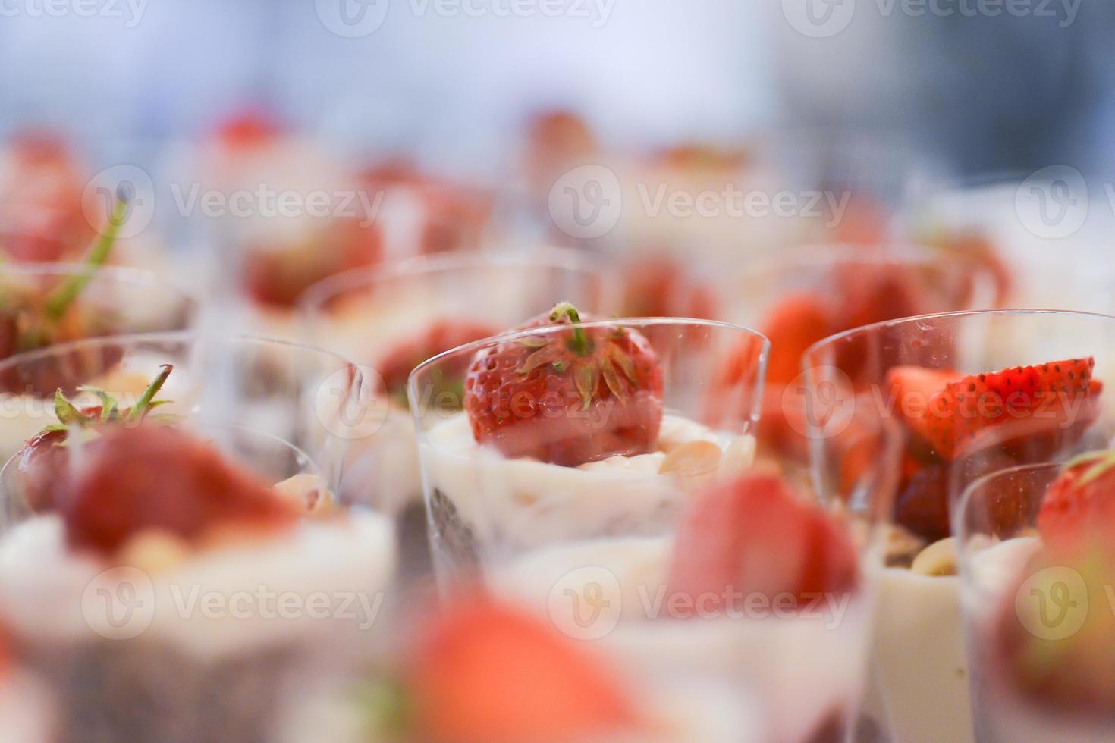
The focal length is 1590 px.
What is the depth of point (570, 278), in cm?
37.3
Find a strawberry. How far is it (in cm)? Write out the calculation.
Location: (161, 490)
Edge pixels: (64, 490), (292, 506)
Size in the image = √((292 − 64)² + (506 − 490)²) = 229 px
True size ≈ 3.3 cm
Distance from the camera = focal length × true size ÷ size in the image = 1590 × 3.3 ÷ 229 = 22.9 cm
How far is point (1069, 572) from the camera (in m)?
0.24
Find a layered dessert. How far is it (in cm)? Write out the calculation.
Location: (564, 440)
Edge pixels: (424, 463), (738, 424)
Size in the image = √((738 − 424)² + (463 − 424)²) = 316 px
True size ≈ 5.5 cm
Distance from the camera = focal length × true size ÷ size in the image = 1590 × 5.5 ÷ 316 = 27.7 cm
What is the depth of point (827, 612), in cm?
23.5
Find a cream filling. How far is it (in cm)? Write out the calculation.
Location: (573, 490)
Edge pixels: (429, 490), (751, 460)
Size in the image = √((751 − 429)² + (490 − 460)²) = 323 px
True size ≈ 5.4 cm
Distance from the camera = focal length × true size ÷ size in the image = 1590 × 5.4 ÷ 323 = 26.6 cm
